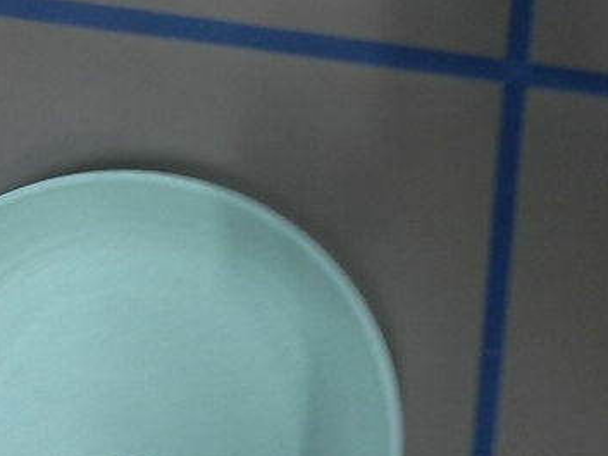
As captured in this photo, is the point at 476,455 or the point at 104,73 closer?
the point at 104,73

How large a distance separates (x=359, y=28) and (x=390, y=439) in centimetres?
15.9

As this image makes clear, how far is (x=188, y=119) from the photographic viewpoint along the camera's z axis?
0.309 m

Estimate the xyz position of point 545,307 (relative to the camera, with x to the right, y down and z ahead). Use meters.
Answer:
(0.101, 0.033, 0.331)

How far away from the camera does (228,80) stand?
31.0 centimetres

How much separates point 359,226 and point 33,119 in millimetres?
132

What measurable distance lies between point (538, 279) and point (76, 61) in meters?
0.204

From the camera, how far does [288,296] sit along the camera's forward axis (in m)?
0.305

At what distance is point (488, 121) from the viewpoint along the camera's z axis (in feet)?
1.061

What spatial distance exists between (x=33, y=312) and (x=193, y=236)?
0.066 meters

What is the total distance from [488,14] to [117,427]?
0.721ft

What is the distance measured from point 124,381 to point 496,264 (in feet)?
0.509

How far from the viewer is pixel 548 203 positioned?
329 millimetres

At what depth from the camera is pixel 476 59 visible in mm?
321

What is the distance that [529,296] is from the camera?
33.0 cm

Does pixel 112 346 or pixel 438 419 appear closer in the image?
pixel 112 346

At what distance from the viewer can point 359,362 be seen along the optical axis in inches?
11.74

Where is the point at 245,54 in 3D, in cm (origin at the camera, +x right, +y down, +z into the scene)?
(-2.3, -6.8, 31.0)

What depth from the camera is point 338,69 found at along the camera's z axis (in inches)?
12.39

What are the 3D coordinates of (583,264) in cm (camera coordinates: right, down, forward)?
(11.7, 1.5, 33.2)
